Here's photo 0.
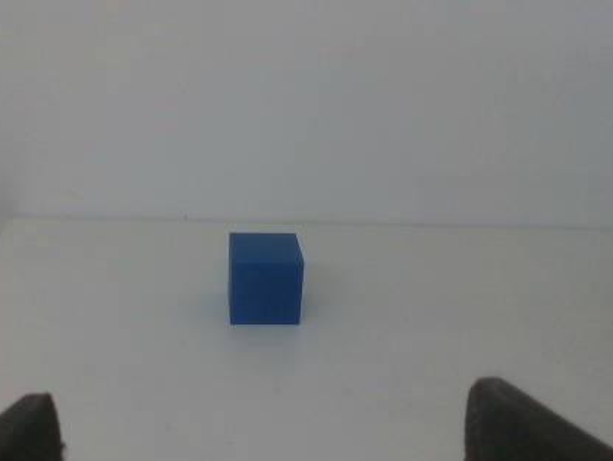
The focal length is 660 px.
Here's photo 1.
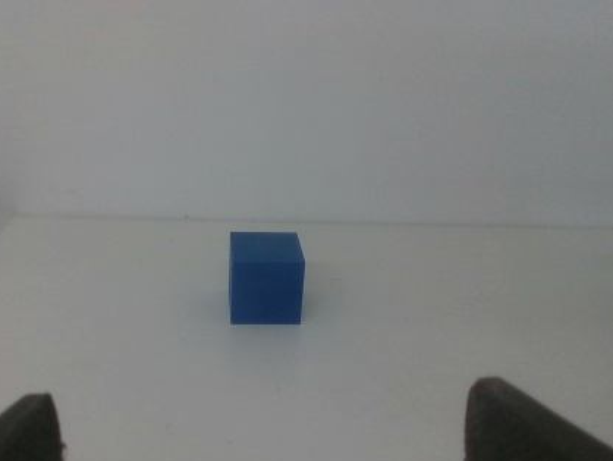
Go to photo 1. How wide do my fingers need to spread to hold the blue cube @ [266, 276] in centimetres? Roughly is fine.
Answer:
5
